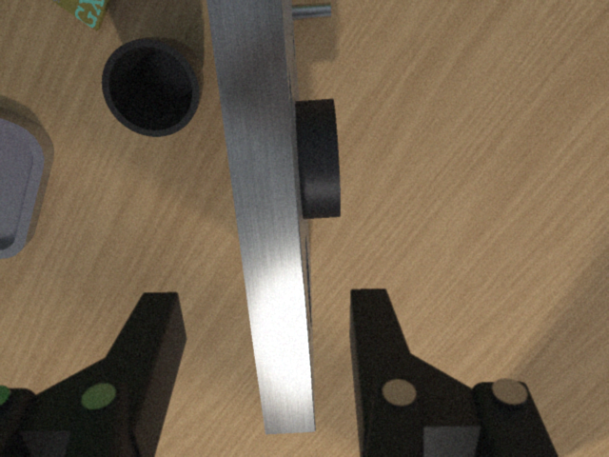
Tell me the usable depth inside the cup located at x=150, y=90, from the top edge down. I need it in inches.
2
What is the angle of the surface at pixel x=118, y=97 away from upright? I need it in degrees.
3
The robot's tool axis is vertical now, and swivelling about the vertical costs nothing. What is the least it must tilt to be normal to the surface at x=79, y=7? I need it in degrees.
20
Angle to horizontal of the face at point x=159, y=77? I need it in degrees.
0
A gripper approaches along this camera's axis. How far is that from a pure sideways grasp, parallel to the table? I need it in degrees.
64
